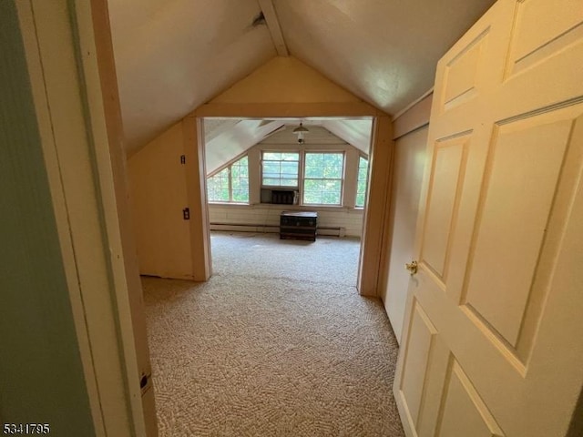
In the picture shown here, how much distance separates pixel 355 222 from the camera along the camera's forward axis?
5191mm

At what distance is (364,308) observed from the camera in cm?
242

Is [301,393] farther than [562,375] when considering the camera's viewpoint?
Yes

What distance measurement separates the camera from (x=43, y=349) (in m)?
0.38

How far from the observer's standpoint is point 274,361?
1733mm

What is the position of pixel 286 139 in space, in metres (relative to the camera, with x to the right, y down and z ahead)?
(-0.11, -1.67, 5.17)

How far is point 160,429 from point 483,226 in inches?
68.4

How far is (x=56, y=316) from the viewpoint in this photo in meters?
0.36

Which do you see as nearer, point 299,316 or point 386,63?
point 386,63

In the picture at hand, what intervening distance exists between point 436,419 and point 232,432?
0.99 m

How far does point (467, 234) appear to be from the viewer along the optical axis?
0.81 meters

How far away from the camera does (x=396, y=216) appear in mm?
2207

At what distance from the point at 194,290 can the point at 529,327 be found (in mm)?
2761

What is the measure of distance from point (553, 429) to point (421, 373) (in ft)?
2.23

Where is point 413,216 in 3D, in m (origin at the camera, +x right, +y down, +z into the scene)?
(0.89, -0.02, 1.78)

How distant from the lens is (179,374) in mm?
1614

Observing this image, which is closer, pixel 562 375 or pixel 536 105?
pixel 562 375

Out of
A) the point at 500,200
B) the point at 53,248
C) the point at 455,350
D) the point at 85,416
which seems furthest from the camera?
the point at 455,350

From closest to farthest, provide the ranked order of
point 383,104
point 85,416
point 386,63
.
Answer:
point 85,416 → point 386,63 → point 383,104

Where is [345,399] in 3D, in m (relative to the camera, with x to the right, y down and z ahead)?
(0.33, 1.09, 1.46)

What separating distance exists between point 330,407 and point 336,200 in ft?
14.0

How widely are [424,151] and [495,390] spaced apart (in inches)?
54.3

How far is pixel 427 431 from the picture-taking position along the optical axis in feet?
3.28
